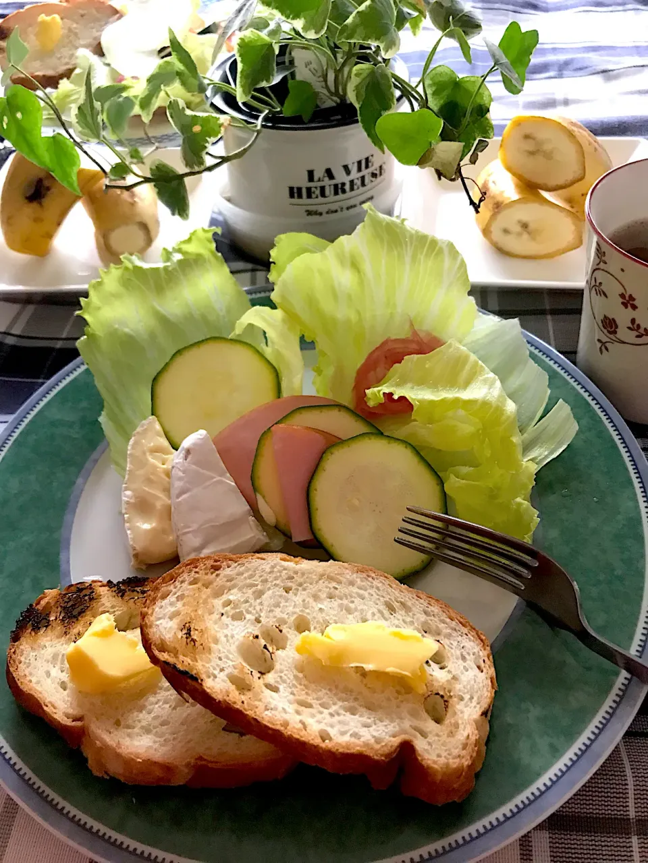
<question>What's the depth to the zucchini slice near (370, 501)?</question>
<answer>44.0 centimeters</answer>
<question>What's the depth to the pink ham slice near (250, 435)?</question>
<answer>46.4 centimeters</answer>
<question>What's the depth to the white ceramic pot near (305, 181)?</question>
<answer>53.3 centimeters</answer>
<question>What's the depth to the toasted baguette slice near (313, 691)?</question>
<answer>38.2 centimeters</answer>
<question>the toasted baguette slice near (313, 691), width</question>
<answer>7.1 centimeters</answer>
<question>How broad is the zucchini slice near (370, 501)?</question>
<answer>5.3 centimeters</answer>
